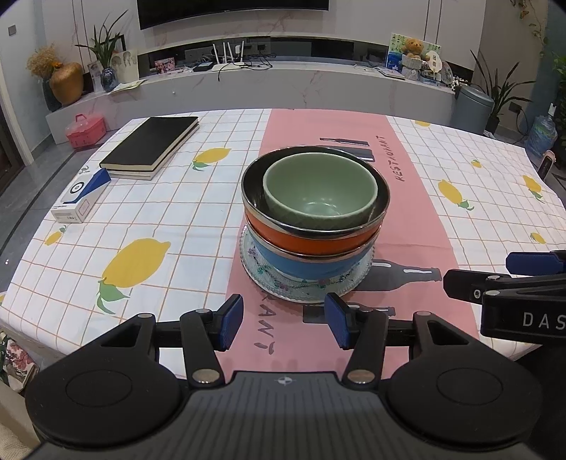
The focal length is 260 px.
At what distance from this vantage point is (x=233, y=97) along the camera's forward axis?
4.484ft

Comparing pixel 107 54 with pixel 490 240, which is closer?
pixel 490 240

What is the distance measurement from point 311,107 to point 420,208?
1.282 metres

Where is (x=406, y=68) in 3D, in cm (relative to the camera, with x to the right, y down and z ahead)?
(77.1, -104.8, 126.6)

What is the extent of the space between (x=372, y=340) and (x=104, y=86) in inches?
79.68

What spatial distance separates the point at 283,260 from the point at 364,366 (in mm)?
145

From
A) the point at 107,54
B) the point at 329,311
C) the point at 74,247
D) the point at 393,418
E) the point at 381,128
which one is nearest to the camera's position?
the point at 393,418

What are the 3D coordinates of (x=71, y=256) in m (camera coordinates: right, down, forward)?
(-0.305, 0.028, 0.289)

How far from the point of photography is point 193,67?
136.5cm

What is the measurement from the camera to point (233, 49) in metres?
1.296

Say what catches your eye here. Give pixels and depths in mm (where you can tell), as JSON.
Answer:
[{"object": "smaller green bowl", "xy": [318, 193], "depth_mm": 237}, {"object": "patterned glass plate", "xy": [357, 280]}, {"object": "blue bowl", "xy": [311, 264], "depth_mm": 199}, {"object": "orange bowl", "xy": [304, 241], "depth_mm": 183}, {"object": "white-and-blue box", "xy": [81, 200], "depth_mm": 329}, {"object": "lemon-print tablecloth", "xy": [142, 219], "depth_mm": 334}]

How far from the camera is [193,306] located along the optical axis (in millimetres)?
252

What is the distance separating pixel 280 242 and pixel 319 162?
0.307 ft

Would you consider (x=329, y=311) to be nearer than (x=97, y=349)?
No

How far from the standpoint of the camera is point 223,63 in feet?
4.402

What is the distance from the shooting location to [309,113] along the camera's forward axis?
55.9 cm

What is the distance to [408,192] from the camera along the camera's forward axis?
1.222 ft

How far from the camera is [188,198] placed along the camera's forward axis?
36.1 centimetres
